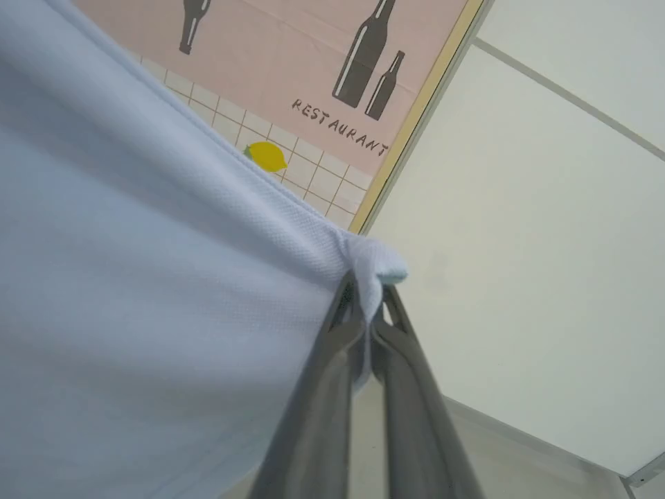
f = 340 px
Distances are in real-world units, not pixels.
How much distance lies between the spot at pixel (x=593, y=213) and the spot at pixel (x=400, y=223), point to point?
36.6 centimeters.
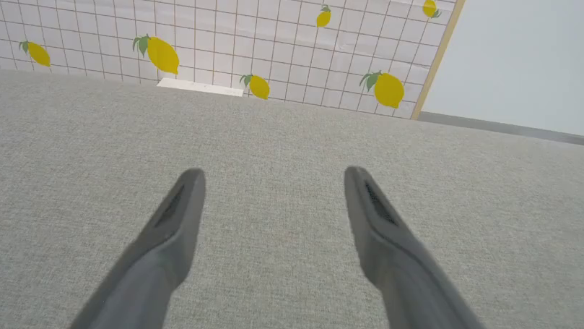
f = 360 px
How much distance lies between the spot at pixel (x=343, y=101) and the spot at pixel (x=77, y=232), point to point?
75.4 centimeters.
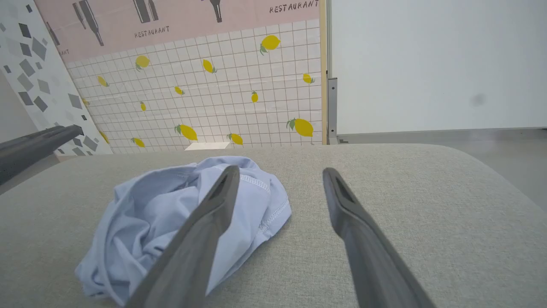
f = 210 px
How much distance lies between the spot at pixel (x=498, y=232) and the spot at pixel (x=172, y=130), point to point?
111.3 centimeters.
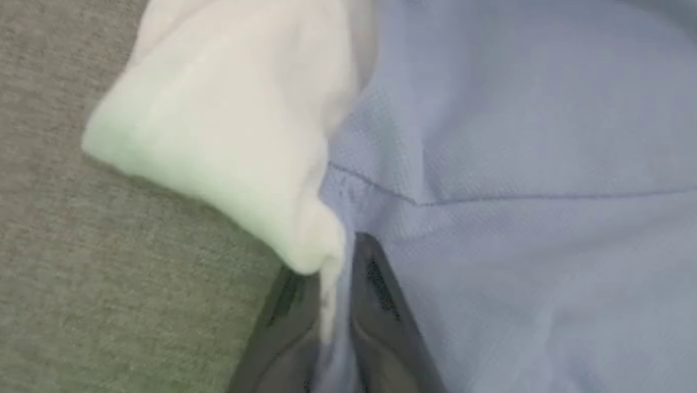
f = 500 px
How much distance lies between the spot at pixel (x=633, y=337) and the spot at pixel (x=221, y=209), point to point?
9.0 centimeters.
